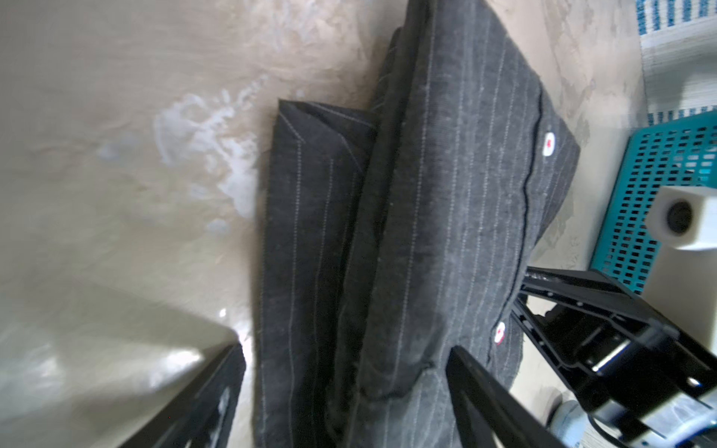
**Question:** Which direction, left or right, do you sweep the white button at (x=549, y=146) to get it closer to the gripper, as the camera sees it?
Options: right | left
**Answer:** left

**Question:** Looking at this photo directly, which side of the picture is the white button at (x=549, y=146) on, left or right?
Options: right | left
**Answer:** right

